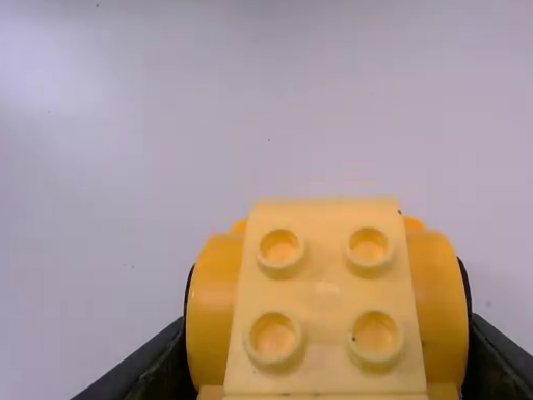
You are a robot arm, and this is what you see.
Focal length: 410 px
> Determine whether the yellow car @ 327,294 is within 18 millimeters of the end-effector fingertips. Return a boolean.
false
